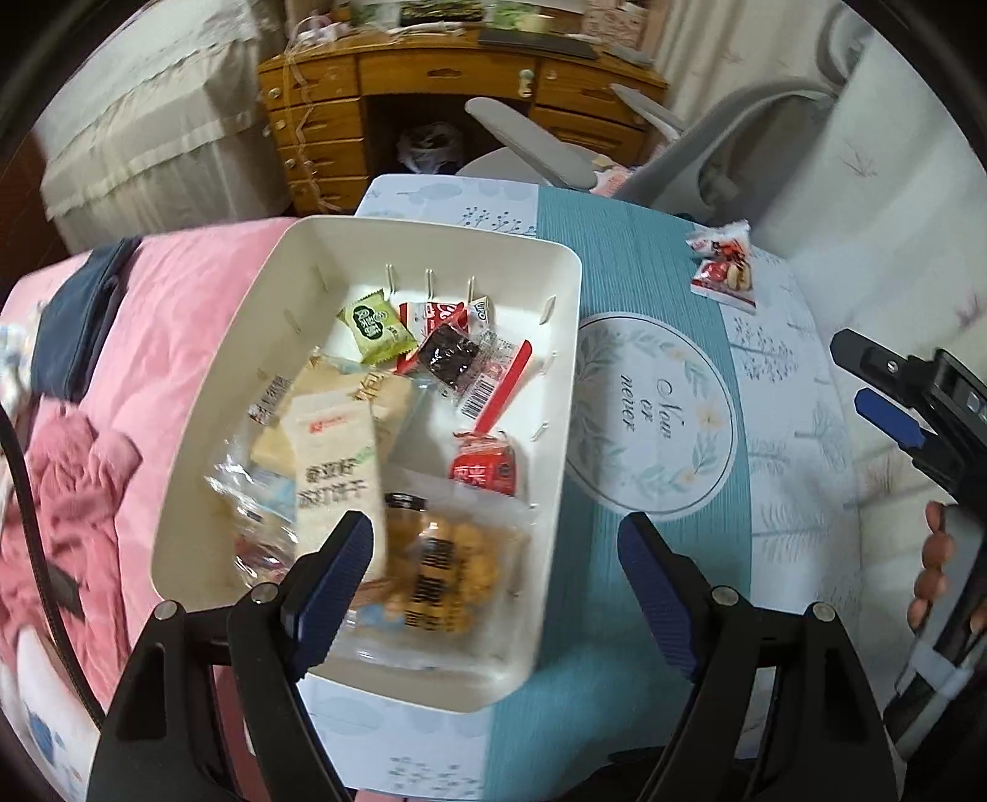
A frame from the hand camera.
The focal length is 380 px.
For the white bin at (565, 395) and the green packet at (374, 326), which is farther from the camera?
green packet
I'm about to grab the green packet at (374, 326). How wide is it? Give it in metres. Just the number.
0.042
